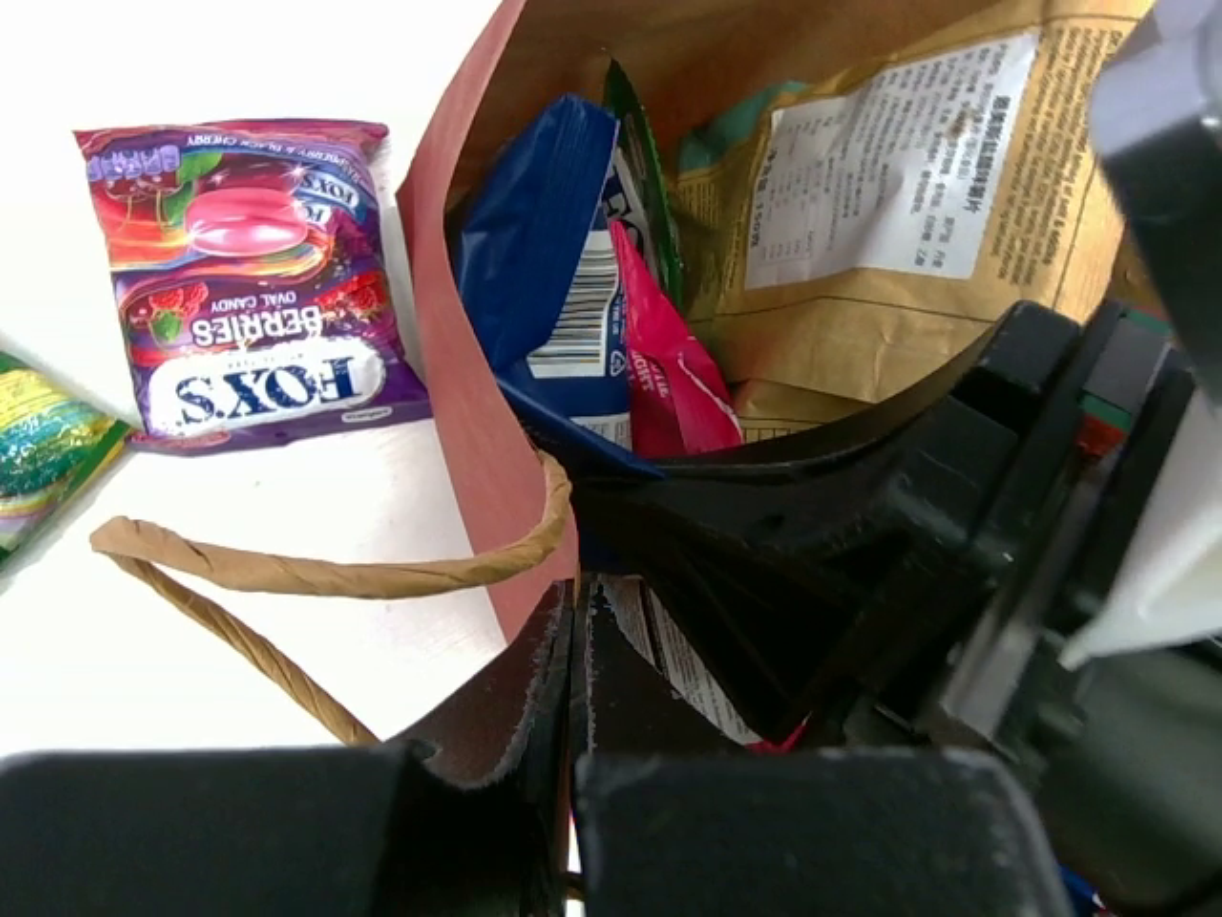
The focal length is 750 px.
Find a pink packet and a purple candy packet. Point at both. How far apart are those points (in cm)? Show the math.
Pink packet: pixel (676, 390), depth ≈ 21.0 cm
Purple candy packet: pixel (239, 224), depth ≈ 32.5 cm
Difference in the image plane ≈ 20.3 cm
Depth difference = 32.5 - 21.0 = 11.5 cm
Distance = √(difference in the image plane² + depth difference²) = √(20.3² + 11.5²) = 23.3 cm
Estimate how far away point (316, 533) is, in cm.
36.6
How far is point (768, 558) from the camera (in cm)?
13.5
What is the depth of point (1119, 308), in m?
0.120
